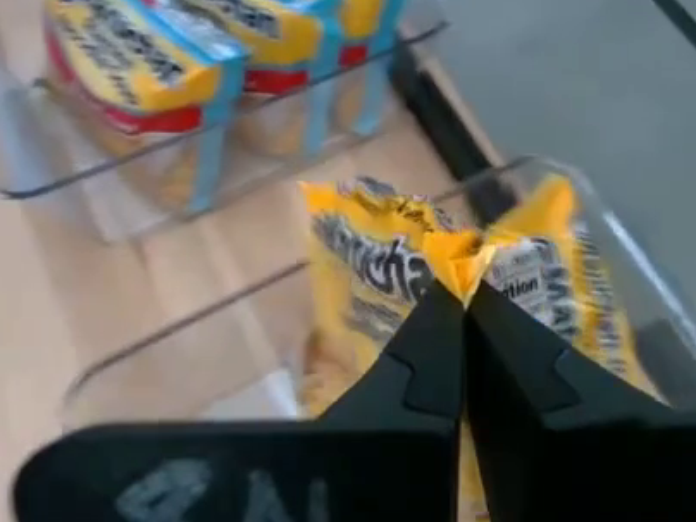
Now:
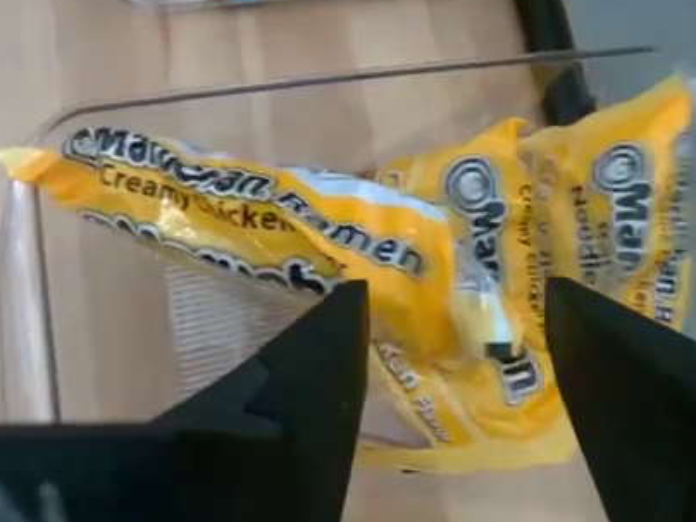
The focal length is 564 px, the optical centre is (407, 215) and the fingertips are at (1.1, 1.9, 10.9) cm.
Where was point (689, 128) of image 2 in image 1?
[577, 210]
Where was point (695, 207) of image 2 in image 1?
[607, 268]
